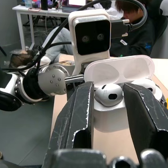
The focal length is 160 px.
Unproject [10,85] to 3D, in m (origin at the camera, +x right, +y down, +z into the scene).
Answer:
(-0.143, 0.003, 0.323)

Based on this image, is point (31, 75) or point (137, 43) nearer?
point (31, 75)

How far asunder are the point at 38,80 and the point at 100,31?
0.547ft

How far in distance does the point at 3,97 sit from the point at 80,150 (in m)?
0.31

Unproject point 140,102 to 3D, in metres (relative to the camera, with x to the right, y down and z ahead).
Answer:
(0.025, 0.008, 0.069)

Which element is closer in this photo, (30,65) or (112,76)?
(112,76)

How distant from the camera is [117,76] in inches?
5.10

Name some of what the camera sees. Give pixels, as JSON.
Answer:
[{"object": "person", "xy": [132, 19]}]

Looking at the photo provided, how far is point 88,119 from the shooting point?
61 mm

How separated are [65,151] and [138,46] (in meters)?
0.96

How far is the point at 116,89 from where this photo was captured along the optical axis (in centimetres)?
10.8

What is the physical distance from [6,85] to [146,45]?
0.84 m

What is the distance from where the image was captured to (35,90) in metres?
0.31

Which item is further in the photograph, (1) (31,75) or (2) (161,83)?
(2) (161,83)

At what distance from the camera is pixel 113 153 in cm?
32.1

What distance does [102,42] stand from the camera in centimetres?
17.9

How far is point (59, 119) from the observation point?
0.211 feet

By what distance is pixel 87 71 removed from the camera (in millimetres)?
132
